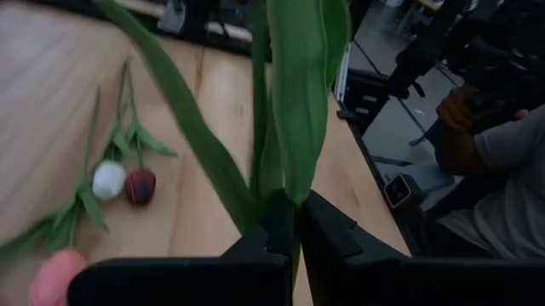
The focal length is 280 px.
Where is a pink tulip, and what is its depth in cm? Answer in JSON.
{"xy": [65, 264], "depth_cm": 23.9}
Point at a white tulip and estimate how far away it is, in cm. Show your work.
Location: (108, 178)
Endpoints: (103, 200), (113, 161)
Size in the image = √((113 - 103)² + (200 - 161)²) = 40 px
Physical size ≈ 4.8 cm
Distance = focal length · physical size / size in the image = 280 · 4.8 / 40 = 33.6 cm
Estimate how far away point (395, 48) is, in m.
4.63
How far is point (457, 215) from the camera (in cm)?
76.6
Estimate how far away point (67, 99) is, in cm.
40.8
